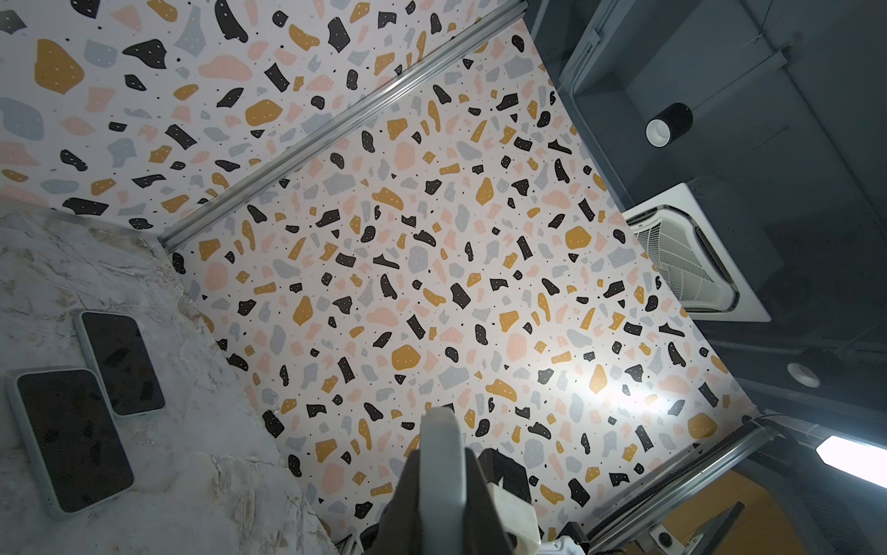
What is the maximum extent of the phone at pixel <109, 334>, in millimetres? 150 mm
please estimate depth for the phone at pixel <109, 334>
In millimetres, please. 434 mm
